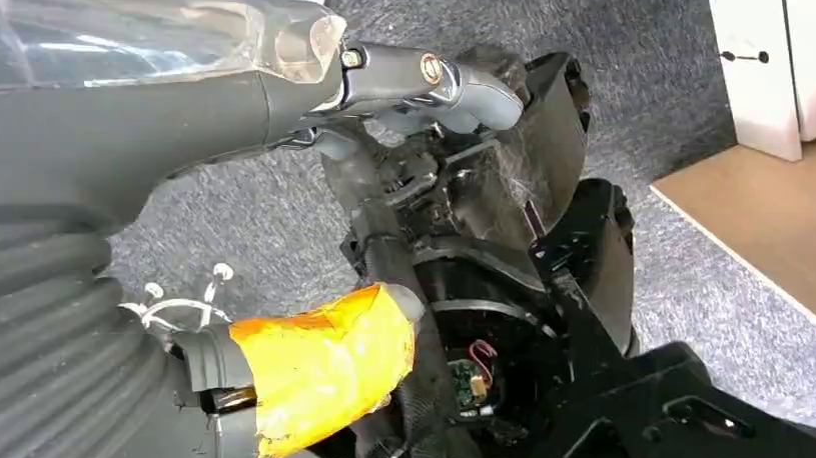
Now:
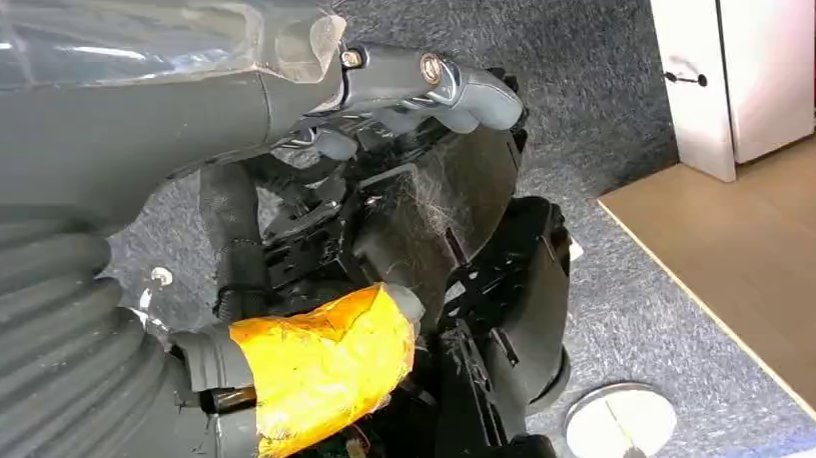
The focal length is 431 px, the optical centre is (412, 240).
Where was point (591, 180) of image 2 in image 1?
[643, 166]
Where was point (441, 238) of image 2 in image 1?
[521, 211]
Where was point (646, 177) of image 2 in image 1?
[701, 161]
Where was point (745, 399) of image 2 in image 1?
[813, 392]
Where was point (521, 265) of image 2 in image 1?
[589, 242]
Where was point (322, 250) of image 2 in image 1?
[432, 213]
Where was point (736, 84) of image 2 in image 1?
[800, 57]
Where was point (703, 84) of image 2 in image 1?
[764, 61]
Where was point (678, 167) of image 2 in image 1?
[737, 149]
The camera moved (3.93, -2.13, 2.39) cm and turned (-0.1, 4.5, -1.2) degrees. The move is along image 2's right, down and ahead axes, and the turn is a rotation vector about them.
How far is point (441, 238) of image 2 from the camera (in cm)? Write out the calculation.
Same point in image 1: (521, 211)
Lens distortion: small
With the camera's turn undone = (521, 211) rotated by (0.1, -4.5, 1.2) degrees = (486, 213)
Disparity in x = 486 − 441 = 45 px
Pixels from centre = 486 − 412 = 74 px
Depth = (focal length × move right − pixels from centre × move ahead) / disparity = (431 × 3.93 − 74 × 2.39) / 45 = (1693.83 − 176.86) / 45 = 1516.97 / 45 = 33.7 cm
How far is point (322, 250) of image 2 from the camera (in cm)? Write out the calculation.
Same point in image 1: (432, 213)
Lens distortion: small
With the camera's turn undone = (432, 213) rotated by (0.1, -4.5, 1.2) degrees = (399, 212)
Disparity in x = 399 − 322 = 77 px
Pixels from centre = 399 − 412 = -13 px
Depth = (focal length × move right − pixels from centre × move ahead) / disparity = (431 × 3.93 − (-13) × 2.39) / 77 = (1693.83 − (-31.07)) / 77 = 1724.9 / 77 = 22.4 cm
